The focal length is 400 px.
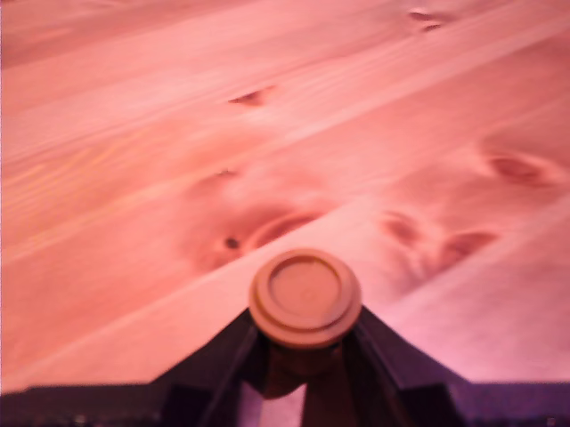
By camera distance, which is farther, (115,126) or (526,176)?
(115,126)

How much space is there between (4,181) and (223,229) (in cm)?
10.4

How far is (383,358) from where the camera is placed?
0.09m

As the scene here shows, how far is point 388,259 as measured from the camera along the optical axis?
0.509 feet

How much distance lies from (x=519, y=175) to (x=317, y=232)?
99mm

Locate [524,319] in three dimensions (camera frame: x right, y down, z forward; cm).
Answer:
(8.2, 3.6, 14.0)

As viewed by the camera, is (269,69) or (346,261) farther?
(269,69)

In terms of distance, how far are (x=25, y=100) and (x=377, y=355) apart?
22.6 cm

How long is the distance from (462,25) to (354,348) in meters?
0.26

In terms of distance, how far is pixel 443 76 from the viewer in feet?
0.77

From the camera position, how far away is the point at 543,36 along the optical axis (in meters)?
0.26

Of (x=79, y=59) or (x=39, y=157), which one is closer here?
(x=39, y=157)

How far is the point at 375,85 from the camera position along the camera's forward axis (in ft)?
0.74

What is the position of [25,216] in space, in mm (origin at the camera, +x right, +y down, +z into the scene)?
(-108, 0, 167)

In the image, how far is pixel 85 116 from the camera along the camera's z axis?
20.8cm

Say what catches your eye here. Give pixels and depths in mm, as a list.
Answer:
- bench [134, 178]: 181 mm
- brown capsule [305, 297]: 103 mm

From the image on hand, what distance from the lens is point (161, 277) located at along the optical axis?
0.15 metres

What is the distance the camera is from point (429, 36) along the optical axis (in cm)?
26.2
